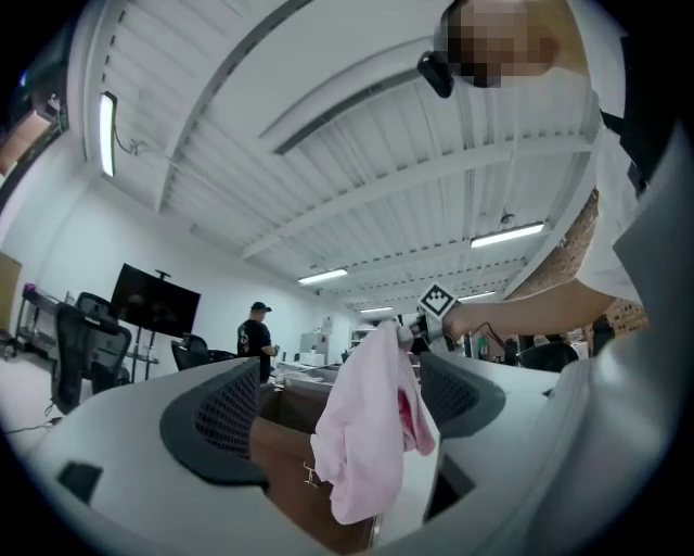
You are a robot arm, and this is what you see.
The spot at pixel (392, 179) further away than the spot at pixel (293, 380)?
yes
what depth is the spot at pixel (290, 312) at
I need it in m.
4.09 m
Check the photo: how much farther is the spot at pixel (372, 311) than the spot at pixel (270, 324)? I need it in m.
2.17 m
how far away is the spot at pixel (236, 274) from the camera in this shot
I need it in m.
3.03 m
Depth to the spot at pixel (359, 333), please. I need it in m.
5.78 m
The spot at pixel (270, 324) to the spot at pixel (372, 311), how far? I need it in m.
3.47 m
